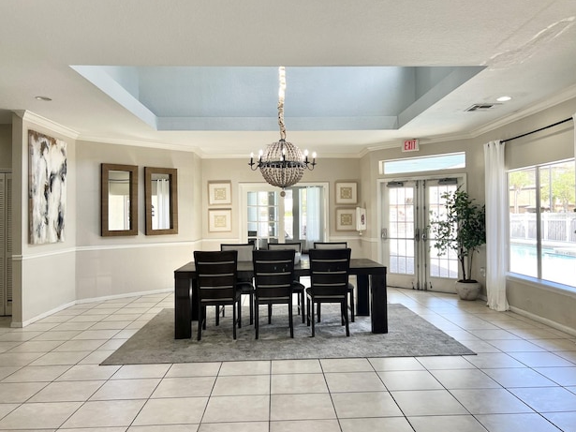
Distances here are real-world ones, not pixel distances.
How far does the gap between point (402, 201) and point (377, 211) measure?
494 millimetres

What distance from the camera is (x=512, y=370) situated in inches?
131

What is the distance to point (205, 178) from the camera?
327 inches

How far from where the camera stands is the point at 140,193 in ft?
22.4

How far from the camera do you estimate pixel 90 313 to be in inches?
222

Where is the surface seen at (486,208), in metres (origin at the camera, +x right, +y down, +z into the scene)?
(2.85, -0.11, 5.63)

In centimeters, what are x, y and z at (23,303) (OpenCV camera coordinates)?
(-329, 109, 496)

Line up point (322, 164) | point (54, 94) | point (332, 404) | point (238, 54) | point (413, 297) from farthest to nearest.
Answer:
point (322, 164) → point (413, 297) → point (54, 94) → point (238, 54) → point (332, 404)

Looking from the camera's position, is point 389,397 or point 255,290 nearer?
point 389,397

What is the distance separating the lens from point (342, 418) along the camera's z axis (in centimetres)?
259

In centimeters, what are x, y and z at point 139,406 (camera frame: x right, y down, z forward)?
(-105, 135, 281)

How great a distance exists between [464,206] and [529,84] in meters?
2.47

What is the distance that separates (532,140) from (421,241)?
260cm

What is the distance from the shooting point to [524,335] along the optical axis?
14.0 ft

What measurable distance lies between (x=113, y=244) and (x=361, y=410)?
206 inches

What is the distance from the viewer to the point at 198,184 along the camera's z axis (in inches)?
311

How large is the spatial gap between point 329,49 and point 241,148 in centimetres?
470

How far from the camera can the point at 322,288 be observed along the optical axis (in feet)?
14.2

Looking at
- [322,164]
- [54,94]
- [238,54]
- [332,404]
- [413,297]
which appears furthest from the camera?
[322,164]

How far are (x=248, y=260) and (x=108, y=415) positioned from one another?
9.09 ft

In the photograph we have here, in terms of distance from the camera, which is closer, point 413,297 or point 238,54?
point 238,54

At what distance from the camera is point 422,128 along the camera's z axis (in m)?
6.04

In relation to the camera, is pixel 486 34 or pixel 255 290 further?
pixel 255 290
